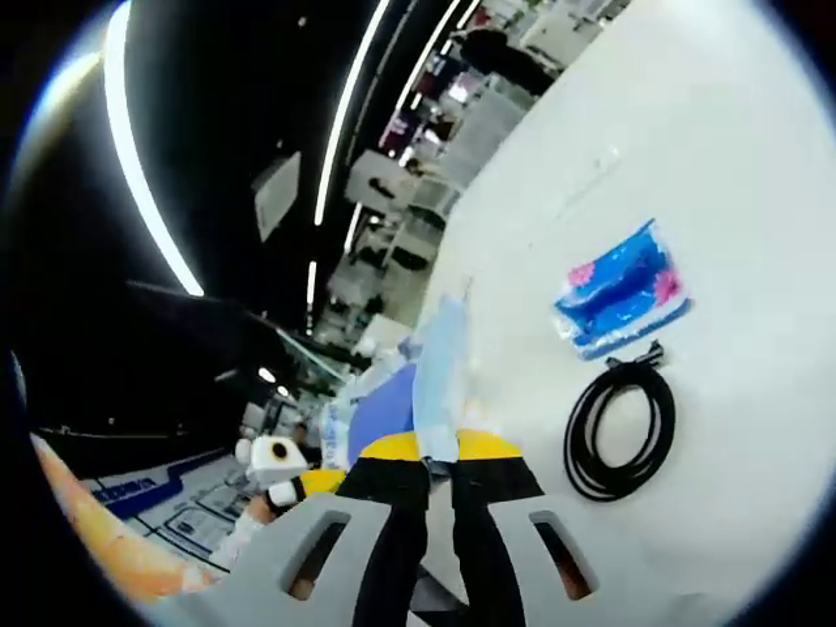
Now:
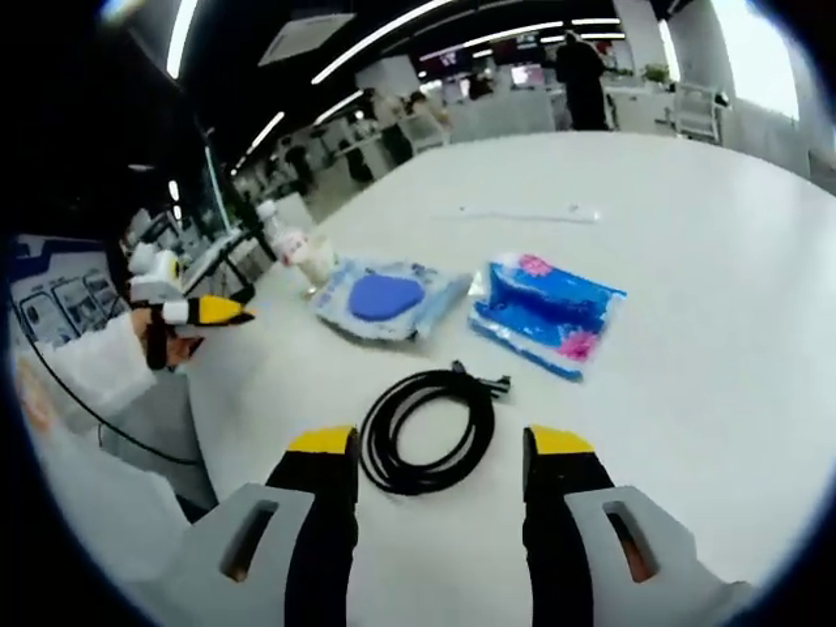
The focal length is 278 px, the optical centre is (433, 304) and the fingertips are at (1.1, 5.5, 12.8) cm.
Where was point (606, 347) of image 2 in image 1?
[686, 263]
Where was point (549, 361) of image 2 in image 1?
[661, 317]
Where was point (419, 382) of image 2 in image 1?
[593, 392]
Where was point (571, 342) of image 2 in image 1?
[660, 290]
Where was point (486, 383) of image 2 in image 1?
[641, 359]
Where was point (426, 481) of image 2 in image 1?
[639, 472]
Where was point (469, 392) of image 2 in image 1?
[634, 375]
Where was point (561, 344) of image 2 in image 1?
[655, 299]
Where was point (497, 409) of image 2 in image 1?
[663, 374]
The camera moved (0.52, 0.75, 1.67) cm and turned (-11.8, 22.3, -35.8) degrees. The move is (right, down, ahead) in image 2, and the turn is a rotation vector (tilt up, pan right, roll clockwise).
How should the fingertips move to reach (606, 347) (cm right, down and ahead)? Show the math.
Match in image 1: (686, 263)
Lens distortion: too large to triangulate
Depth by eye ≈ 19.8 cm
Right of the camera ≈ 14.5 cm
Down from the camera ≈ 3.6 cm
From the fingertips = (right, down, depth) - fingertips = (14.5, 3.6, 19.8) - (1.1, 5.5, 12.8) = (13.4, -1.9, 7.0) cm
Between the fingers? no
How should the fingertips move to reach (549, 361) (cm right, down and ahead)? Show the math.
Match in image 1: (661, 317)
Lens distortion: too large to triangulate
Depth by eye ≈ 20.6 cm
Right of the camera ≈ 9.3 cm
Down from the camera ≈ 4.5 cm
From the fingertips = (right, down, depth) - fingertips = (9.3, 4.5, 20.6) - (1.1, 5.5, 12.8) = (8.2, -1.0, 7.8) cm
Between the fingers? no
